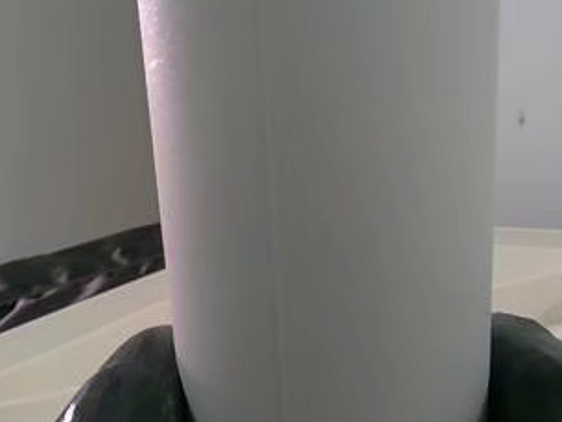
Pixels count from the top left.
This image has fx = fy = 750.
<question>What distance separates the spot at column 439, row 345 from the camera? (in centimetres)</question>
<answer>7</answer>
<question>Please report the distance between the lens and the spot at column 380, row 185. (in centimetres)</question>
<answer>7</answer>
<question>Let me know the depth of the spot at column 328, row 192. (in centimetres)</question>
<answer>7</answer>
